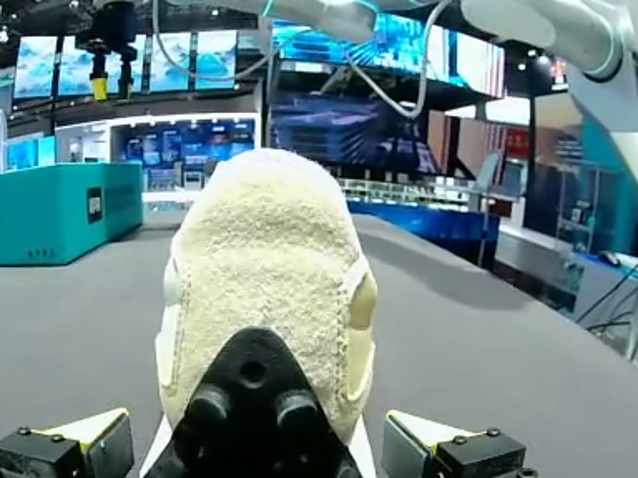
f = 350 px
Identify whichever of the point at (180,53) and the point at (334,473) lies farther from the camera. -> The point at (180,53).
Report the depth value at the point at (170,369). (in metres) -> 0.086 m.
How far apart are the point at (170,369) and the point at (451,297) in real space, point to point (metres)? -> 0.337 m.
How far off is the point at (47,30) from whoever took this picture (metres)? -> 3.424 m.
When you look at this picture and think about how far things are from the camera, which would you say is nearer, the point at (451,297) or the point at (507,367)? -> The point at (507,367).
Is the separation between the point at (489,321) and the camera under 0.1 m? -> No.
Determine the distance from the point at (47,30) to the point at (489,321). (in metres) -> 6.180 m.
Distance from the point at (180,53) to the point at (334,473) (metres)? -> 5.759 m.
